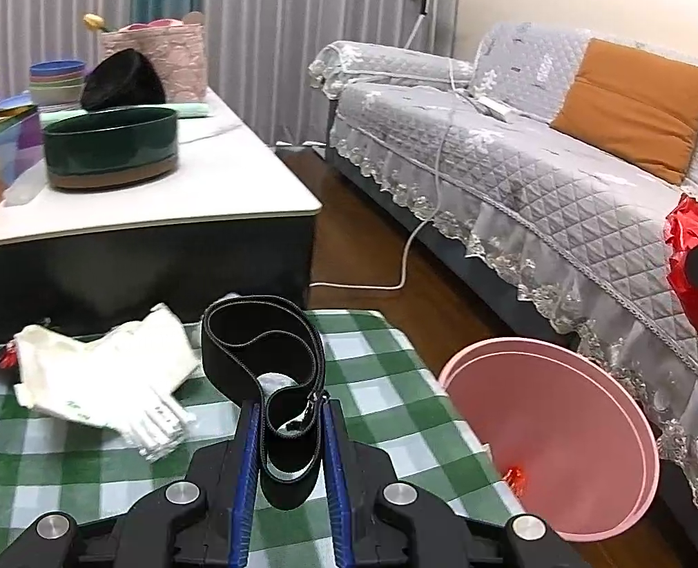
<question>Work out how far the black strap near (260, 340) is from point (609, 200). (Unit: centimeters) Use a full sentence.</question>
<answer>Between the black strap near (260, 340) and point (609, 200), the distance is 67.3cm.</answer>
<question>So how far away from us is the black strap near (260, 340) in this picture, in centimeters? Use a full sentence.</question>
<answer>From the viewpoint of this photo, the black strap near (260, 340) is 12.9cm away.</answer>
<question>Find the depth of point (254, 42). (Unit: centimeters) Use a full sentence.</question>
<answer>Point (254, 42) appears at a camera distance of 180.8cm.</answer>
<question>Could you work out the distance between point (212, 266) and point (360, 321), in centimeters? Use a full sentence.</question>
<answer>The estimated distance from point (360, 321) to point (212, 266) is 13.8cm.</answer>
<question>How far away does point (223, 246) sit from the point where this was shot, in centimeters? Use a full sentence.</question>
<answer>From the lens, point (223, 246) is about 31.8cm away.</answer>
<question>Check which of point (609, 200) and point (336, 114) is farther from the camera. Use a full sentence.</question>
<answer>Of the two, point (609, 200) and point (336, 114), the farther is point (336, 114).</answer>
